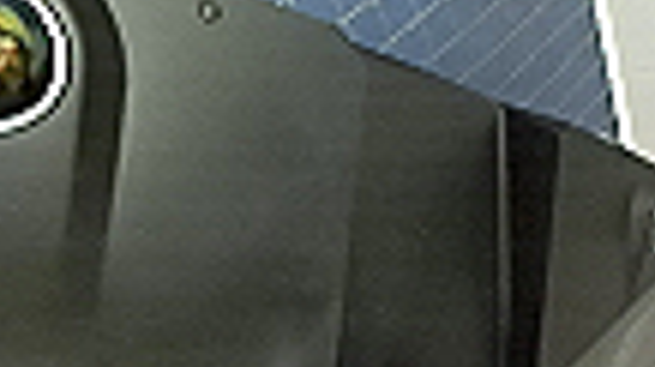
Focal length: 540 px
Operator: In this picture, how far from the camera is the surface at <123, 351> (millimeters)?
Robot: 208 millimeters
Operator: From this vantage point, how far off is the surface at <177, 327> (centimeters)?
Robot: 22.1 centimeters
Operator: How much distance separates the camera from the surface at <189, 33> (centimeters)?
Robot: 22.8 centimeters
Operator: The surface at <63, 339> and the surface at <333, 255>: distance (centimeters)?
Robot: 12.7 centimeters
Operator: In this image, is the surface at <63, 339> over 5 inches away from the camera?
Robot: yep
